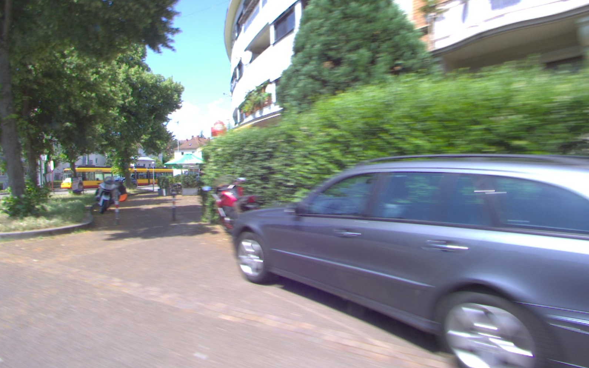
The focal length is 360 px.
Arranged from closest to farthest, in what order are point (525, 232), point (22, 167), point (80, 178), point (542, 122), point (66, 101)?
1. point (525, 232)
2. point (542, 122)
3. point (22, 167)
4. point (66, 101)
5. point (80, 178)

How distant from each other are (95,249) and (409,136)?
5.64 m

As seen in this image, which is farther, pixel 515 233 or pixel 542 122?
pixel 542 122

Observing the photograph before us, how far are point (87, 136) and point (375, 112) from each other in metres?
14.8

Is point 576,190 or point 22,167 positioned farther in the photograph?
point 22,167

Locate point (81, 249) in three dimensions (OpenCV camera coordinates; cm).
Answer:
(-389, 115, 652)

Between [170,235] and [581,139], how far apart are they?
7.07 metres

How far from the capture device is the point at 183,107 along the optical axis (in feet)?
102

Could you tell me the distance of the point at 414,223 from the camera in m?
2.97

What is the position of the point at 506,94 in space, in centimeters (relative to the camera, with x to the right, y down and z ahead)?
(239, -97, 418)

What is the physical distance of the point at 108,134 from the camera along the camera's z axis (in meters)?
22.4

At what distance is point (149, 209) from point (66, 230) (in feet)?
20.6

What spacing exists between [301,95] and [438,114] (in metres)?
2.98

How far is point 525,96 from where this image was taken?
158 inches

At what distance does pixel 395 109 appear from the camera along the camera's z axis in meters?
5.18

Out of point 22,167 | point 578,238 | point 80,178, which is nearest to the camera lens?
point 578,238

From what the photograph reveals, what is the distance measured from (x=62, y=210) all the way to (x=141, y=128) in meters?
21.0

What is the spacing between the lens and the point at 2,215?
9383 millimetres

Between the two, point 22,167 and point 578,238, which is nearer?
point 578,238

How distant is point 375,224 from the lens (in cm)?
309

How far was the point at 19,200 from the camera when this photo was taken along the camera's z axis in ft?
30.4

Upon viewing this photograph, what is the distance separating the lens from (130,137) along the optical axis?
29107 millimetres

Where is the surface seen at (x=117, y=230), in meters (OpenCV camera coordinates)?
(-4.25, 1.07, 8.59)
